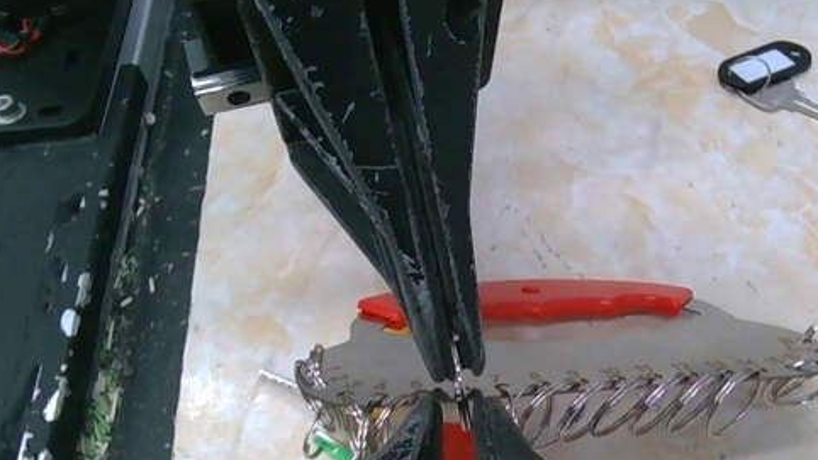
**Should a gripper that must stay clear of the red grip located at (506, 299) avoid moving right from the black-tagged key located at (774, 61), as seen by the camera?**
no

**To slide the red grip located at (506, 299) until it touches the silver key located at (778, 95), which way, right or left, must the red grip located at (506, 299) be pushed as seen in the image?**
right

